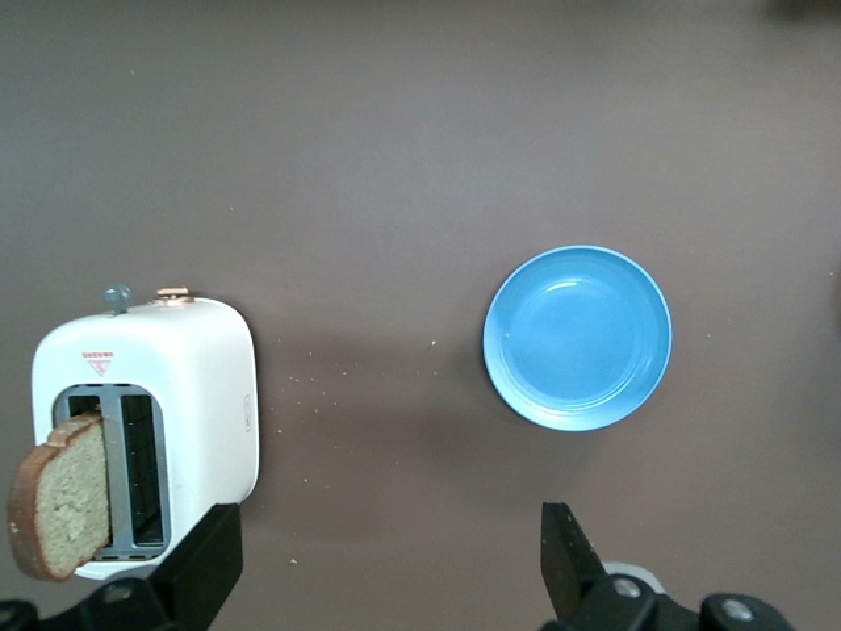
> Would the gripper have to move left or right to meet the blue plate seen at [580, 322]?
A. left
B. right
B.
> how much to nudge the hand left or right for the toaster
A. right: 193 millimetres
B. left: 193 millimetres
B.
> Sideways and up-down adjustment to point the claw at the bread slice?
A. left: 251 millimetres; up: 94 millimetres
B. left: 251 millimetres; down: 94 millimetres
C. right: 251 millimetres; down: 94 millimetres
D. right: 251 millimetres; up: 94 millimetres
B.
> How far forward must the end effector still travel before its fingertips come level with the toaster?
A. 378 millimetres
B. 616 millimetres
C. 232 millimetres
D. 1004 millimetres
C.
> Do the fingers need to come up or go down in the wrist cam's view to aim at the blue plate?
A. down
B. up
B.
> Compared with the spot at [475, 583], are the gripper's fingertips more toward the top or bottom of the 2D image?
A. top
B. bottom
A.
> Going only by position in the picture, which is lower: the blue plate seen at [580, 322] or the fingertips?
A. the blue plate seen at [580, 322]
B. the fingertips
B.
